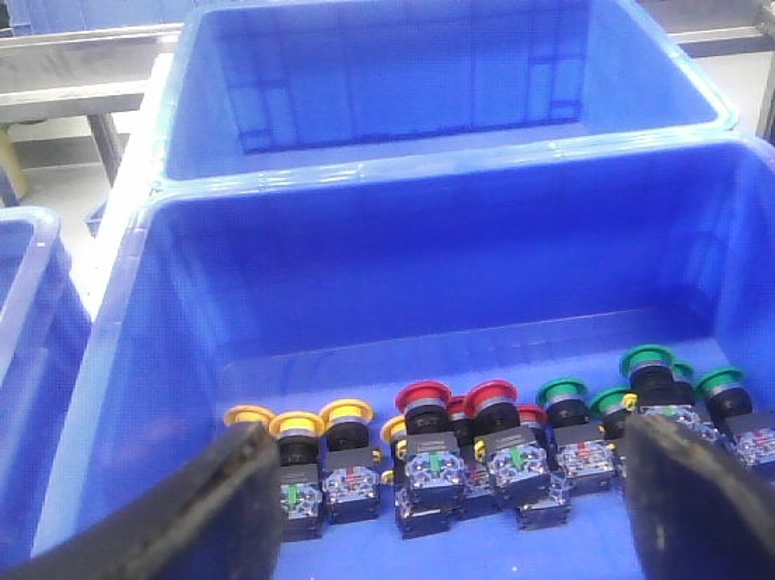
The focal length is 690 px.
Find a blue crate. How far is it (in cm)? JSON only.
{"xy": [285, 84], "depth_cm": 72.7}
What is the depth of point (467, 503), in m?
0.43
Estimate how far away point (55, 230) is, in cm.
42.8
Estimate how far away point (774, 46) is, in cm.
114.8
